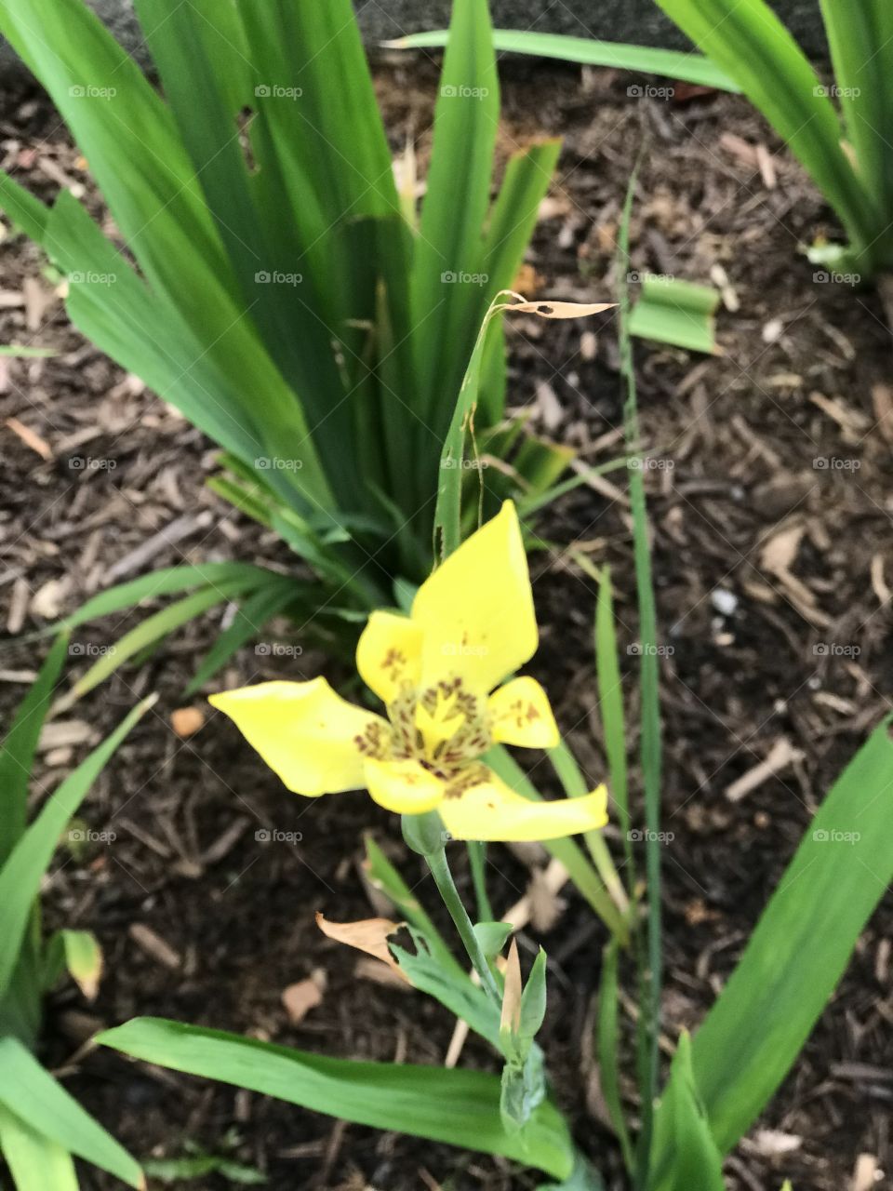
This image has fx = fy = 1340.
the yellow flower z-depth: 30.7 cm.
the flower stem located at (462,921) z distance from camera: 30.6 cm.
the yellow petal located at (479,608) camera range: 29.1 cm.
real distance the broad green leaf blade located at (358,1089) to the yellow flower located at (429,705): 13.1 cm.
